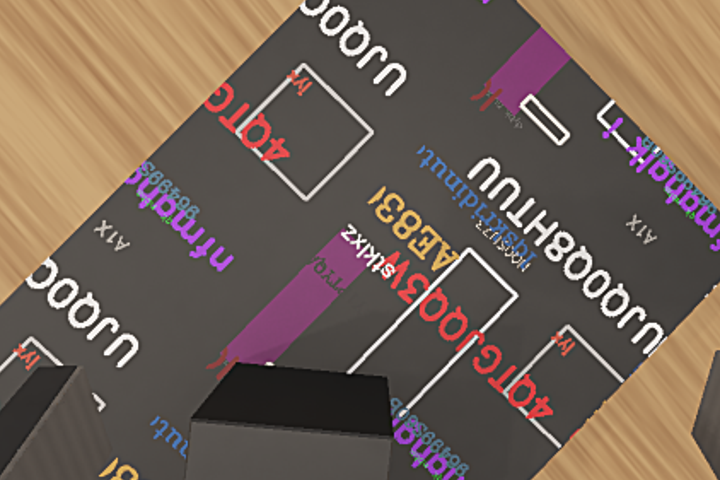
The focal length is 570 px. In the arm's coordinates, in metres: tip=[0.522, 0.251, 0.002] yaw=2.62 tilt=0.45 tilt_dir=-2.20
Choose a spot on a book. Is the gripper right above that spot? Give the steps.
Book: pixel (355, 251)
Going straight down, the gripper lands at: (386, 307)
Offset right in the image ≈ -0.009 m
Offset up in the image ≈ 0.018 m
Image right, in the arm's axes = (cos(yaw), sin(yaw)) = (cos(2.62), sin(2.62)) = (-0.867, 0.498)
Image up, in the arm's axes = (-sin(yaw), cos(yaw)) = (-0.498, -0.867)
Move = offset right × image right + offset up × image up = -0.009 × (-0.867, 0.498) + 0.018 × (-0.498, -0.867) = (-0.001, -0.020) m
Goal = tip + move = (0.522, 0.251) + (-0.001, -0.020) = (0.521, 0.231) m
Length of the move = √((-0.001)² + (-0.020)²) = 0.02002 m
Lined up (within 0.02 m)? 0.02002 ≥ 0.02, so no
